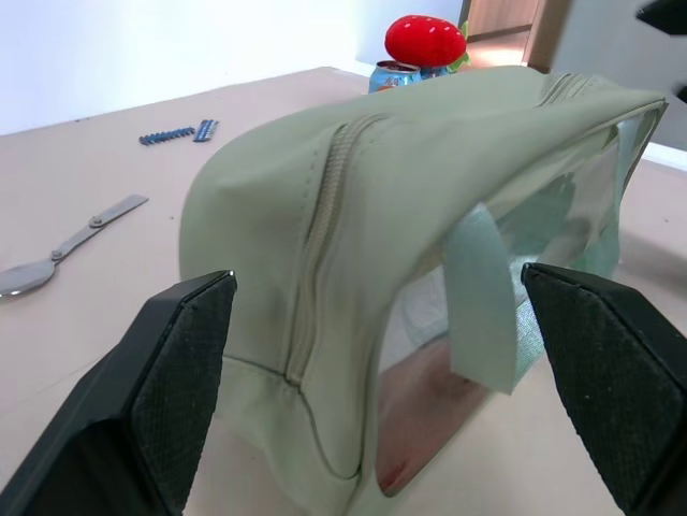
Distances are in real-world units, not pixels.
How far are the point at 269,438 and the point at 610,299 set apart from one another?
0.105 metres

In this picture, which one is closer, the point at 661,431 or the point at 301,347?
the point at 661,431

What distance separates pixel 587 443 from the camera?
7.9 cm

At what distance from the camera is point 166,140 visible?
48.1 centimetres

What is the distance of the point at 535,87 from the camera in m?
0.202

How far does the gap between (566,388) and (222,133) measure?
19.53 inches

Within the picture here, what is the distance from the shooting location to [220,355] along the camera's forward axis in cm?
9.3

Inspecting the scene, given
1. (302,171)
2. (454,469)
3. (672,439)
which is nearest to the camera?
(672,439)

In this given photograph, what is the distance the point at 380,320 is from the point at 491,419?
0.507 ft

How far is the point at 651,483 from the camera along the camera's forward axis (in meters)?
0.063

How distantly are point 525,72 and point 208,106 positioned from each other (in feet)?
1.560

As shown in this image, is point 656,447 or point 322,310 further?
point 322,310

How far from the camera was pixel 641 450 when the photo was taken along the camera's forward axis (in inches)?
2.56

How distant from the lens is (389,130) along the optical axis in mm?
112

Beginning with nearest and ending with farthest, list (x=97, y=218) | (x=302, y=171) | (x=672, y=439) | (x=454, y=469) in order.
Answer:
(x=672, y=439) < (x=302, y=171) < (x=454, y=469) < (x=97, y=218)

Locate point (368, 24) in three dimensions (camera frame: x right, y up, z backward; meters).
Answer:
(0.049, 0.470, -0.846)

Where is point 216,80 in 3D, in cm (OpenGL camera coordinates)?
(-19.7, 27.4, -64.7)

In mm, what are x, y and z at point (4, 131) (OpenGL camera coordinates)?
(-381, 142, -469)

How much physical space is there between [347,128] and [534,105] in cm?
11.6

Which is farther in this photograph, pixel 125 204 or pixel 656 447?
pixel 125 204

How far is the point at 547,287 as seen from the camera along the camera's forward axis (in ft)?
0.308

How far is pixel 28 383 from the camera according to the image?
0.223 meters

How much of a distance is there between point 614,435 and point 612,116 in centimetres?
11.6
